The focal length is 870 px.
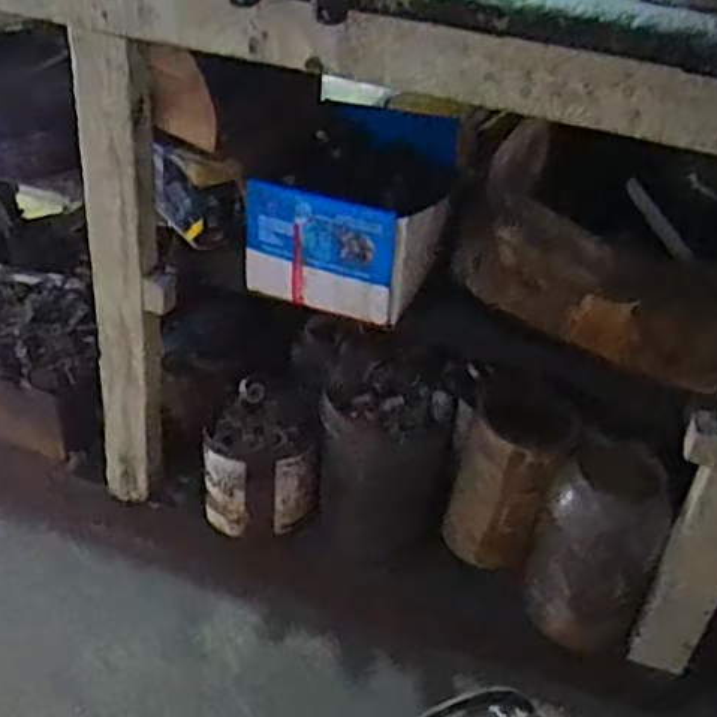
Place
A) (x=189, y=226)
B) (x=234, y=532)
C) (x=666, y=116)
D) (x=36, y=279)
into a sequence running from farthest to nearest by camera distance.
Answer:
1. (x=36, y=279)
2. (x=234, y=532)
3. (x=189, y=226)
4. (x=666, y=116)

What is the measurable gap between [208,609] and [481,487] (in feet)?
1.353

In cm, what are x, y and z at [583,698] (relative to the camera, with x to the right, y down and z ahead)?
(27.7, 41.9, 108.6)

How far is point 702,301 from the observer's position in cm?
91.3

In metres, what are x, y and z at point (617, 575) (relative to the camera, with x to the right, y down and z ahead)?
(0.304, 0.254, 1.027)

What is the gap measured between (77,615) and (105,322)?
40.4cm

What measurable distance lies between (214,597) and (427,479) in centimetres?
34.1

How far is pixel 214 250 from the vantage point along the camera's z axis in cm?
106.1

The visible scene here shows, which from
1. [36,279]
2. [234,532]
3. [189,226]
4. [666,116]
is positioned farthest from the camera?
[36,279]

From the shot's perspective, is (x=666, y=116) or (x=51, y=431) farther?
(x=51, y=431)

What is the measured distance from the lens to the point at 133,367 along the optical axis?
1.103 m

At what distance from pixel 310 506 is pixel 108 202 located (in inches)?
18.41

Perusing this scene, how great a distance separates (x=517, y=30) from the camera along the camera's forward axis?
28.68 inches

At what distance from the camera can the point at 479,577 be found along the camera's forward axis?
3.719 ft

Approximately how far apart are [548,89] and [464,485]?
0.534 meters

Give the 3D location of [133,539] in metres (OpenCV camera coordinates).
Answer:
(-0.319, 0.257, 1.256)

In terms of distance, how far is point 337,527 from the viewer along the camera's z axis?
45.54 inches

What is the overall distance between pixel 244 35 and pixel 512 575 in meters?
0.715

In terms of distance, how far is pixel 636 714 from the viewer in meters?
1.084

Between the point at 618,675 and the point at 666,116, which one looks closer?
the point at 666,116

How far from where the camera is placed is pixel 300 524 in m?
1.175

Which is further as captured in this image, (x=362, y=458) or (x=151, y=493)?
(x=151, y=493)

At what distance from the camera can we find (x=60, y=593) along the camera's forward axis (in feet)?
3.967
